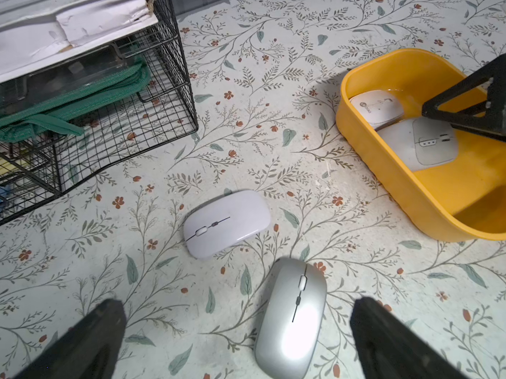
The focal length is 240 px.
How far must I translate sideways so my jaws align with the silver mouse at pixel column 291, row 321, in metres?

0.058 right

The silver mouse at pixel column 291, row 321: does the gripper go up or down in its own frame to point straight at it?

down

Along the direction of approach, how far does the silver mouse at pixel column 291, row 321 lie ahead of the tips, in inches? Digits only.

3.7

